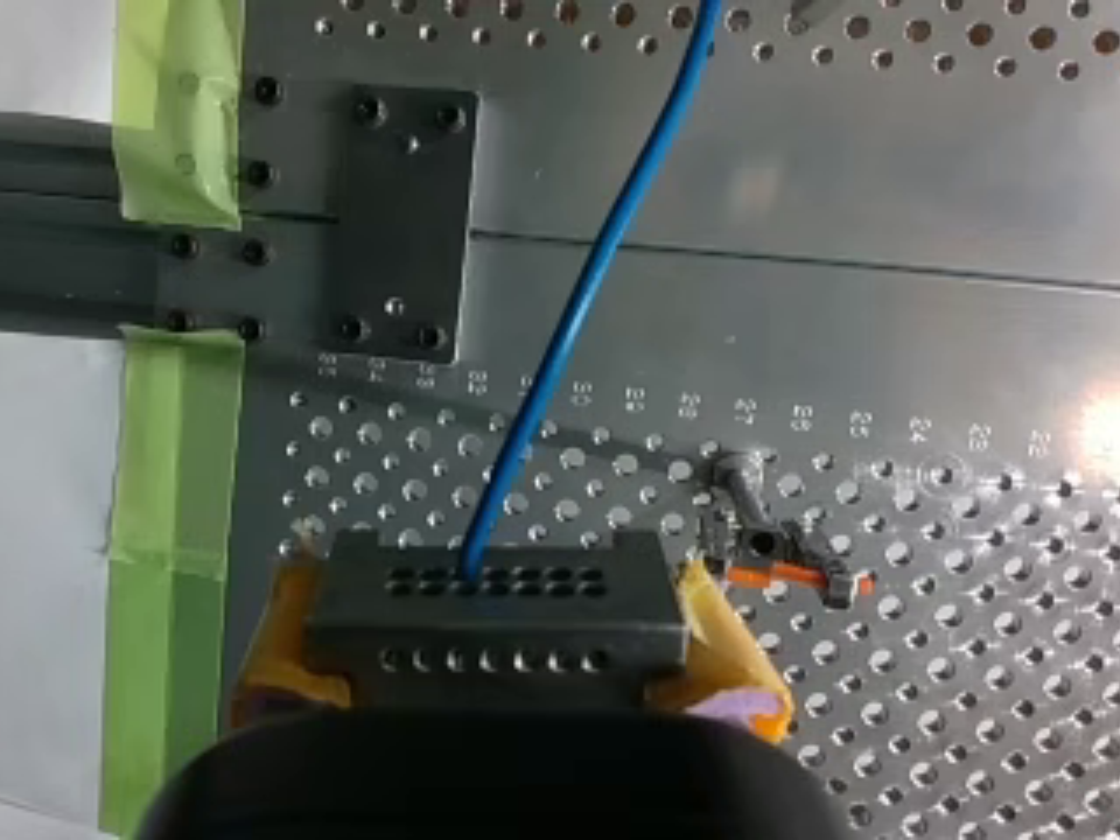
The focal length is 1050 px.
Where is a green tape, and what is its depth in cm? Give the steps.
Location: (183, 369)
Edge pixels: (111, 580), (227, 588)
Apparent size = √((227 − 111)² + (588 − 580)²) = 116 px
Real size ≈ 5.0 cm
Depth = focal length × real size / apparent size = 1050 × 5.0 / 116 = 45.3 cm
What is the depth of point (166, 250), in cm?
41.6
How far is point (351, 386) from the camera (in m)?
0.410
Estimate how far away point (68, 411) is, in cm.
43.3
